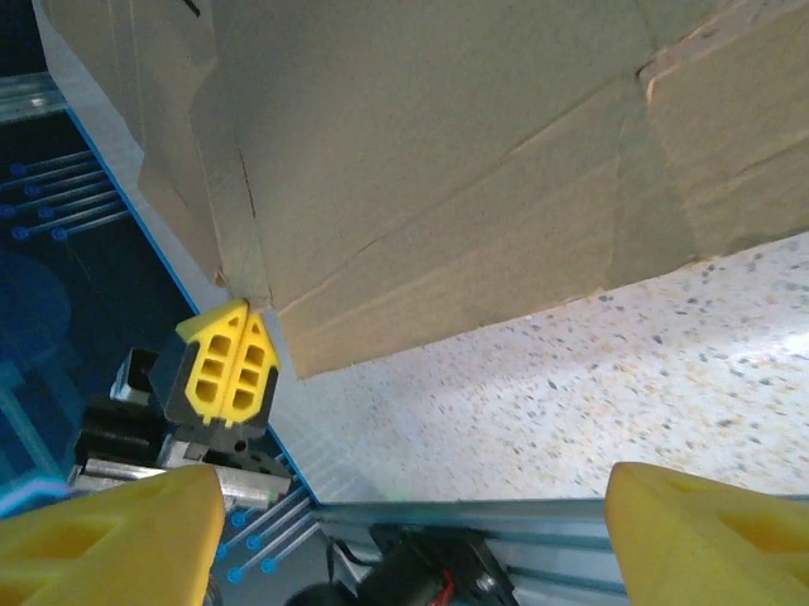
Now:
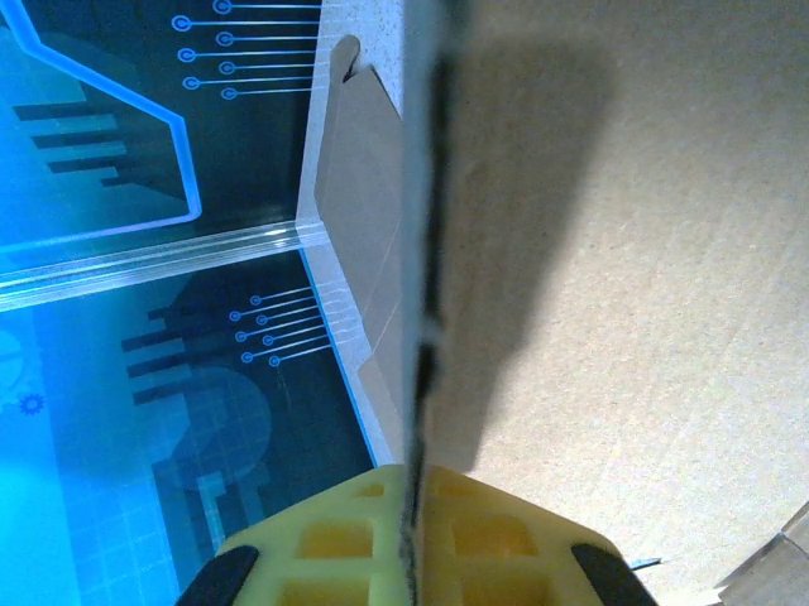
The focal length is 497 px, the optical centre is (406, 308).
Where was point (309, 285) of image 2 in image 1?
[88, 149]
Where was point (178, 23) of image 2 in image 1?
out of view
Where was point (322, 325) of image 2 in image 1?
[114, 190]
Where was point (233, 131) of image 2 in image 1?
out of view
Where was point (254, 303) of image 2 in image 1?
[17, 172]
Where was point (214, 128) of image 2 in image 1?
out of view
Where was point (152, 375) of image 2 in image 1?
out of view
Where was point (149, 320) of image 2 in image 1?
out of view
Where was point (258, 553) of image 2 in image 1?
on the gripper
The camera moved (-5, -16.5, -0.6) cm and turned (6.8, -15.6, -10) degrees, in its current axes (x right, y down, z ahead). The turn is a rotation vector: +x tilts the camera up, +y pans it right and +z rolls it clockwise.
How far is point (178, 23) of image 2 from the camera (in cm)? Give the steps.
Match in image 1: out of view, so can't triangulate
Depth ≈ 46.8 cm
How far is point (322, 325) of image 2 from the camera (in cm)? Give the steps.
Match in image 1: (114, 190)
Lens distortion: small
Without the rotation = (114, 190) rotated by (-6.8, 15.6, 10) degrees = (295, 228)
Parallax in y = 228 - 325 = -97 px
Pixels from centre = 228 - 308 = -80 px
Depth = (focal length * move down - pixels from centre * move ahead) / parallax = (497 * (-16.5) - (-80) * (-0.6)) / (-97) = (-8200.5 - 48) / (-97) = -8248.5 / (-97) = 85.0 cm
